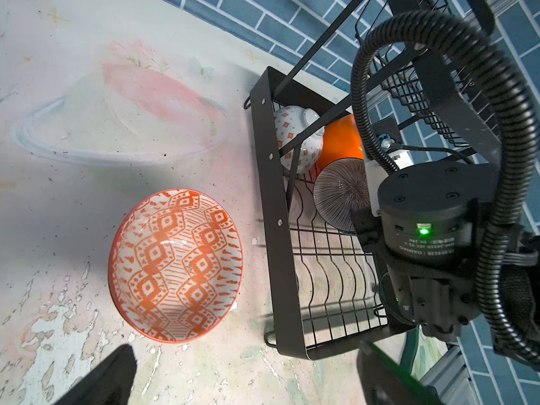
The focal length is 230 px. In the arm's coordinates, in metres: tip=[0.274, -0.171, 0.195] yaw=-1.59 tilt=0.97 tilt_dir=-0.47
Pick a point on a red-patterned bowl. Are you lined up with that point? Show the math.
Red-patterned bowl: at (177, 258)
Where the gripper would land if lowered vertically: (169, 337)
Error right in the image ≈ 0.012 m
Error up in the image ≈ 0.066 m
Image right, in the arm's axes = (cos(yaw), sin(yaw)) = (cos(-1.59), sin(-1.59)) = (-0.019, -1.000)
Image up, in the arm's axes = (-sin(yaw), cos(yaw)) = (1.000, -0.019)
Move = error right × image right + error up × image up = 0.012 × (-0.019, -1.000) + 0.066 × (1.000, -0.019) = (0.066, -0.013) m
Goal = tip + move = (0.274, -0.171) + (0.066, -0.013) = (0.340, -0.184) m
Length of the move = √(0.066² + (-0.013)²) = 0.067 m
Lined up (within 0.02 m)? 0.067 ≥ 0.02, so no
